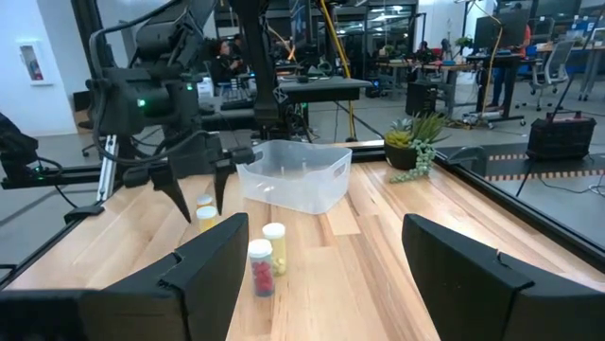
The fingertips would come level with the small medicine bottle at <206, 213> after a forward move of 0.278 metres.
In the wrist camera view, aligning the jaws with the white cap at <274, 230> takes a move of 0.042 metres to the left and 0.140 metres down.
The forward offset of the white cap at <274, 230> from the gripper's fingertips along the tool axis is 0.229 metres.
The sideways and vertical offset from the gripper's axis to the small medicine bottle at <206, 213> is 0.139 metres to the left and 0.144 metres down.
